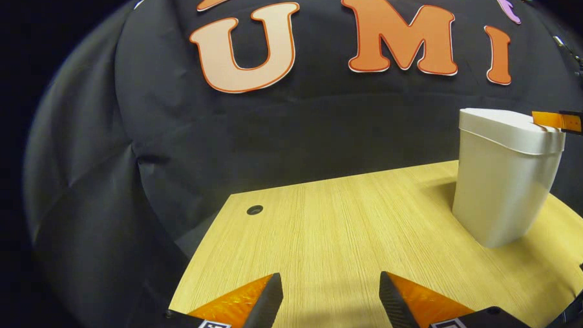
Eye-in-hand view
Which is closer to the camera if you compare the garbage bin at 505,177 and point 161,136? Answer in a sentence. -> Of point 161,136 and the garbage bin at 505,177, the one nearer the lens is the garbage bin at 505,177.
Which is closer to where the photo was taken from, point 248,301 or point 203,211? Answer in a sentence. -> Comparing point 248,301 and point 203,211, the smaller distance from the camera belongs to point 248,301.
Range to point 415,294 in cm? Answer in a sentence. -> The picture puts point 415,294 at a depth of 8.5 cm.
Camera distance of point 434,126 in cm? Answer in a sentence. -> From the viewpoint of this photo, point 434,126 is 57.4 cm away.
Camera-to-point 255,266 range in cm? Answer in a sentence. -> Point 255,266 appears at a camera distance of 40.7 cm.
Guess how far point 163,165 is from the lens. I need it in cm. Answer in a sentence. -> From where the picture was taken, point 163,165 is about 57.8 cm away.
